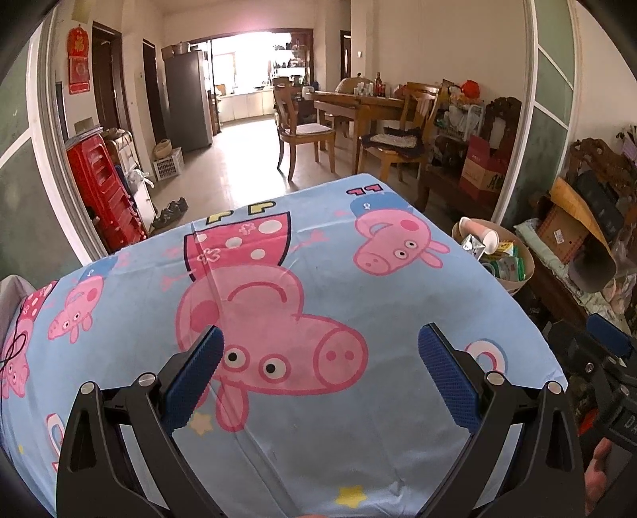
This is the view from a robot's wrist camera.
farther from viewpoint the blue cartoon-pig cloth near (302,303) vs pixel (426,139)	pixel (426,139)
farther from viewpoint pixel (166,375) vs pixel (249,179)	pixel (249,179)
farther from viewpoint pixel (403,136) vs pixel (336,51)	pixel (336,51)
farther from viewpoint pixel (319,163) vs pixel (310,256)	pixel (319,163)
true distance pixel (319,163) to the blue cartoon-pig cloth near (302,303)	2.51 meters
